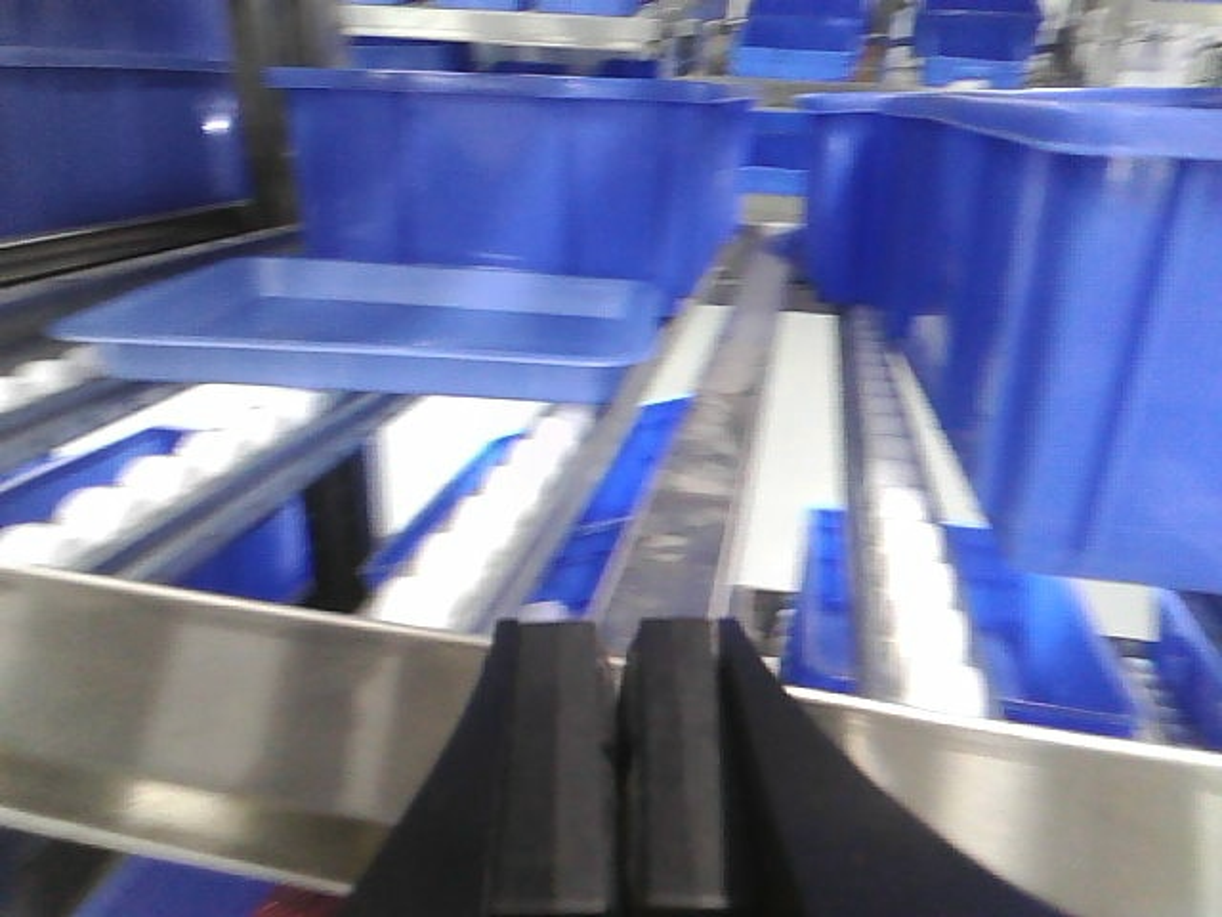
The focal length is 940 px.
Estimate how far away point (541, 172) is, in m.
0.699
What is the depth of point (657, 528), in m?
0.340
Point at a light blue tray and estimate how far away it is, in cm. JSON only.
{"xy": [365, 325], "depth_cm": 64.9}
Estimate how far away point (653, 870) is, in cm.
7.8
